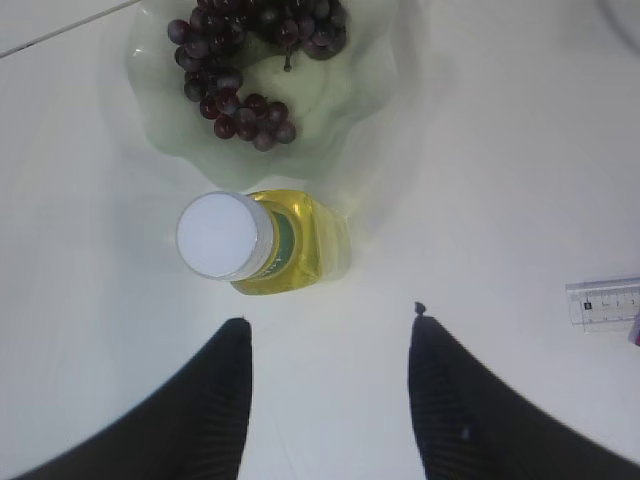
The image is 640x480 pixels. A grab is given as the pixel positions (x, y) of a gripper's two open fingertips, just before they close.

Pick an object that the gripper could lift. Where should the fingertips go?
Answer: [[239, 300], [256, 177]]

